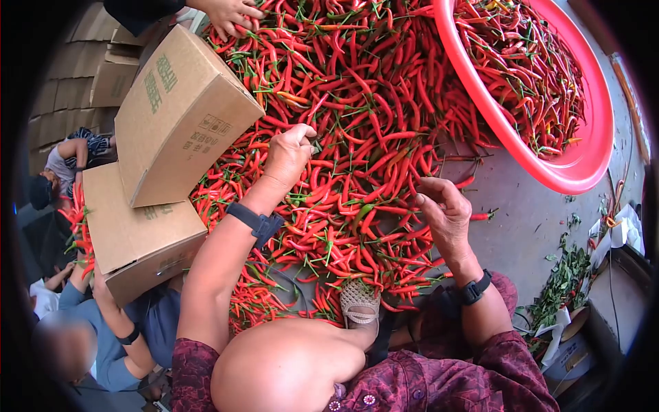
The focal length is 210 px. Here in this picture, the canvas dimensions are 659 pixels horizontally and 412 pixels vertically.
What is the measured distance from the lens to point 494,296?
25.7cm

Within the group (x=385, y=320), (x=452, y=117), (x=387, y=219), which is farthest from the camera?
(x=385, y=320)

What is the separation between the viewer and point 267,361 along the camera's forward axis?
0.134 metres

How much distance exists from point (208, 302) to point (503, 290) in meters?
0.490

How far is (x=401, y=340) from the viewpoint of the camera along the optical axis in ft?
1.445

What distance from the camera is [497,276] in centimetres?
31.7

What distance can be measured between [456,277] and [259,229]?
0.315 metres

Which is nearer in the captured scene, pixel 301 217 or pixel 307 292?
pixel 301 217

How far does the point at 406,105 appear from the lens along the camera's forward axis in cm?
33.2

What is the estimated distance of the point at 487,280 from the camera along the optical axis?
0.271 meters

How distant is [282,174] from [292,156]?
0.108 feet

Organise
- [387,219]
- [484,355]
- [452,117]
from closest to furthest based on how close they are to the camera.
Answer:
[484,355] < [452,117] < [387,219]

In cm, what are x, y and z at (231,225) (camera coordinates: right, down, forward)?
(-14.8, 1.9, 27.0)

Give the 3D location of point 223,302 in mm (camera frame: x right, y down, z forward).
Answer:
(-162, 128, 250)

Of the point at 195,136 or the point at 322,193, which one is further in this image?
the point at 322,193

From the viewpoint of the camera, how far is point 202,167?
1.206 feet

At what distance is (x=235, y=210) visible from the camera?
0.289 meters

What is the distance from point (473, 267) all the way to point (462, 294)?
0.048 m

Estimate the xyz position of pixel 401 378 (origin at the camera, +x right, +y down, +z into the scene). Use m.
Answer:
(0.073, 0.189, 0.178)

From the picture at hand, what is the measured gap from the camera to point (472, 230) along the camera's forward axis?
38.5cm

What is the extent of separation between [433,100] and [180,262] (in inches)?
24.70

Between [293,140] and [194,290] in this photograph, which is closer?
[194,290]

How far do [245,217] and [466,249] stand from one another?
1.107 ft
